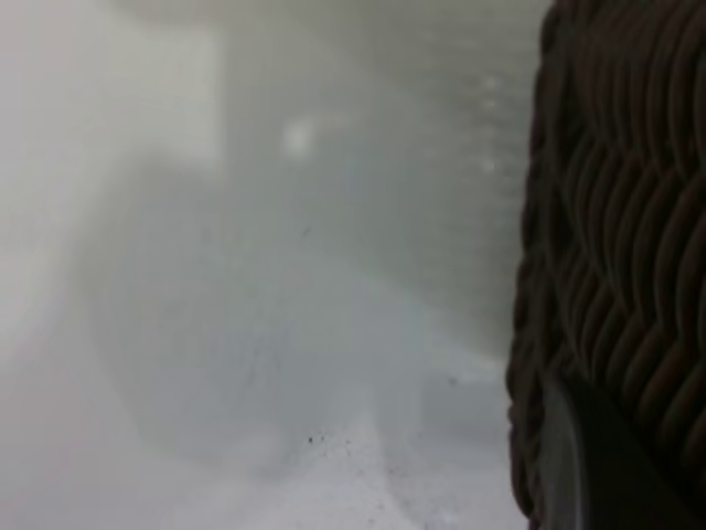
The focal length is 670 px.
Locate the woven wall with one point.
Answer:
(618,221)

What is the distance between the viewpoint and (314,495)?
8.49 inches

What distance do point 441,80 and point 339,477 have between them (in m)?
0.125

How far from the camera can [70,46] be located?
0.546 ft

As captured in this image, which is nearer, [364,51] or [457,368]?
[364,51]

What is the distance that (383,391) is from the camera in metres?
0.210

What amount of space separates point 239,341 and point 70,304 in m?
0.047

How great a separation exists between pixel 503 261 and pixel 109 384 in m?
0.121

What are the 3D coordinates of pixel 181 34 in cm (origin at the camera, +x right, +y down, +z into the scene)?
(-4.5, -6.0, 17.1)

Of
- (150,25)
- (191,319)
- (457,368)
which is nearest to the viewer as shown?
(150,25)

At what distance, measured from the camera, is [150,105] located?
0.174 m

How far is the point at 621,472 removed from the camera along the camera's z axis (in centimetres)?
9.5

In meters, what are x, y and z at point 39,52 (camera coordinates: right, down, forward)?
(-0.078, -0.054, 0.166)

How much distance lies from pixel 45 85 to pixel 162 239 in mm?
47

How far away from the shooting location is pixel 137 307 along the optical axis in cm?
18.8

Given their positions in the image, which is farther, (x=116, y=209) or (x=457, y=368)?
(x=457, y=368)

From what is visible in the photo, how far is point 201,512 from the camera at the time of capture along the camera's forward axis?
0.209m

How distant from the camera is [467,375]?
0.215 meters
